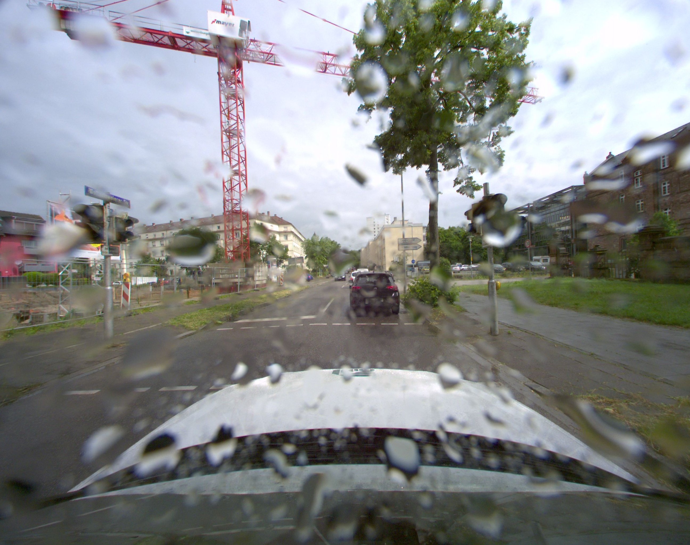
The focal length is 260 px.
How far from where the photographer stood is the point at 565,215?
184 feet

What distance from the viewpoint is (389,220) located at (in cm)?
1566

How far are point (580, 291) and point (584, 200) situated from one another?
60594 mm

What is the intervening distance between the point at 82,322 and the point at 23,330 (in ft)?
4.42

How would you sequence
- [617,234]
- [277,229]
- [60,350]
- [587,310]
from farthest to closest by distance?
1. [277,229]
2. [617,234]
3. [587,310]
4. [60,350]

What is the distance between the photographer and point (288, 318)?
29.4 ft

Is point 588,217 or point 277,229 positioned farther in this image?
point 277,229

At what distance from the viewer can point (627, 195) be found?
140 feet

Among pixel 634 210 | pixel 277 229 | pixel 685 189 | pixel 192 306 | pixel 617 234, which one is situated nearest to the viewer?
pixel 192 306

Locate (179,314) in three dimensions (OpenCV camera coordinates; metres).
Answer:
(-6.61, 1.66, 10.04)

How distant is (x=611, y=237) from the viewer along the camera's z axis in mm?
46313

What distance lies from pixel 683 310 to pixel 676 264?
32.2 feet

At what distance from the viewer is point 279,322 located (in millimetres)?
8343

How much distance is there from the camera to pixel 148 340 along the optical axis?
6.36 metres

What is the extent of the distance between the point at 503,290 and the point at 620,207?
2023 inches

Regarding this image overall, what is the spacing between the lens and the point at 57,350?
17.2ft

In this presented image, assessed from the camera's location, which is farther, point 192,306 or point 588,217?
point 588,217

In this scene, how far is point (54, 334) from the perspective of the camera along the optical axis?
6.90 meters

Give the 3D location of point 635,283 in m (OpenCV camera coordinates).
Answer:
(13.77, 0.57, 12.43)

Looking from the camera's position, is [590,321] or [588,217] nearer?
[590,321]

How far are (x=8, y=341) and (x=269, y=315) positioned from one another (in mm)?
6292

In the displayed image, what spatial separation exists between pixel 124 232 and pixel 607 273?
23.0 metres

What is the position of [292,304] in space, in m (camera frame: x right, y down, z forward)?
(-2.89, 1.69, 13.00)
